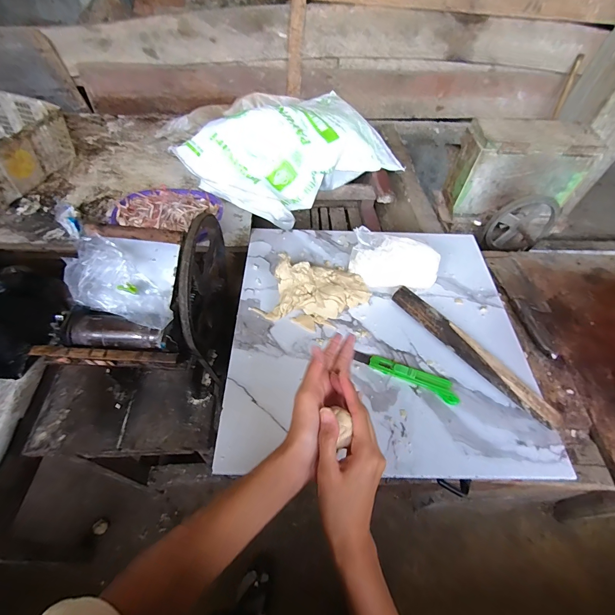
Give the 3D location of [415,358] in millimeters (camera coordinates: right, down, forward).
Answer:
(180, 84, 558)

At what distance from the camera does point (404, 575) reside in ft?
3.560

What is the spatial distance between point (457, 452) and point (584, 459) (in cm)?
57.9

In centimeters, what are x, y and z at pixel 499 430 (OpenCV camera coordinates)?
(28.0, 18.0, 48.9)

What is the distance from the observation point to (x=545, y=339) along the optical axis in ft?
1.903

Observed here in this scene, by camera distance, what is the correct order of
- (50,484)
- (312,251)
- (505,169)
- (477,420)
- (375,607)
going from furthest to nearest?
(50,484) → (505,169) → (312,251) → (477,420) → (375,607)

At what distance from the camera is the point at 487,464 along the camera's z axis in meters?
0.460

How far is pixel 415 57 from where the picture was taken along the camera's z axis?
4.586 feet

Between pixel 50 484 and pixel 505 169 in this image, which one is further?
pixel 50 484

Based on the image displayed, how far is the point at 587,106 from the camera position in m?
1.473

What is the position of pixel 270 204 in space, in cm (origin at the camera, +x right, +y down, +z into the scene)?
(-11.2, -31.1, 101.3)

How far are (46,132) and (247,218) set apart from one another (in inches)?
27.67

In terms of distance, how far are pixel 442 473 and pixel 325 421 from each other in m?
0.258

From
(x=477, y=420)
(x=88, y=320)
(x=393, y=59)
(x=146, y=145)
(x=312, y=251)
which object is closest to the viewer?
(x=477, y=420)

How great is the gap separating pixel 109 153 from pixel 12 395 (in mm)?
916

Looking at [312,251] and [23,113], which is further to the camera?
[23,113]

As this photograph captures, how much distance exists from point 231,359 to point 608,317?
71.2cm

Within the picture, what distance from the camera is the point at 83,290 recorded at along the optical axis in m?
0.552

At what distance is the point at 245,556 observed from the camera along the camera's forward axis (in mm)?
979

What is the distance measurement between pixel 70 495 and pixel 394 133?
6.119 feet

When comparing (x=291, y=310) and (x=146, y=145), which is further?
(x=146, y=145)

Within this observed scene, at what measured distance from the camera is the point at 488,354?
1.756ft

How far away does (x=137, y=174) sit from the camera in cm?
119.1
